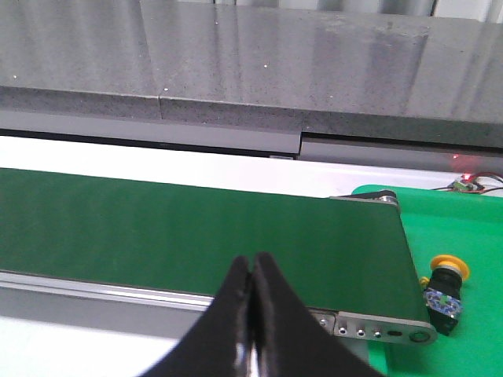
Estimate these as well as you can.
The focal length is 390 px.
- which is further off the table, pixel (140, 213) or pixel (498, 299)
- Pixel (140, 213).
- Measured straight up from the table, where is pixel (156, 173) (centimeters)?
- Around 0.0 cm.
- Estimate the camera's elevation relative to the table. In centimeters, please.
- Around 34.7 cm.
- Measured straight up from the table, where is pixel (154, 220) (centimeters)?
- Around 6.8 cm.
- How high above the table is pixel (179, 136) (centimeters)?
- Around 2.1 cm.
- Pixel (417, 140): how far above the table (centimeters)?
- Around 5.7 cm.
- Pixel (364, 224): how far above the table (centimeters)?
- Around 6.7 cm.
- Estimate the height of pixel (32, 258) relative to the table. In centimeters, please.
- Around 6.9 cm.
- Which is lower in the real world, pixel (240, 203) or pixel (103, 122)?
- Pixel (103, 122).
